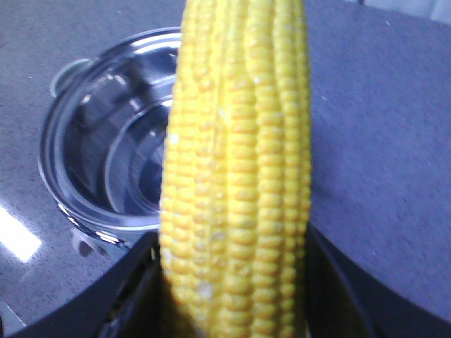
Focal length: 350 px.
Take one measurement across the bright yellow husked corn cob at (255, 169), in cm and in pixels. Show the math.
Actual size ≈ 4.3 cm
Edges: (164, 169), (310, 169)
Size in pixels = 310 - 164 = 146 px
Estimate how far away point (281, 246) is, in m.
0.094
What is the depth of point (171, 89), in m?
0.429
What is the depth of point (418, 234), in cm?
37.3
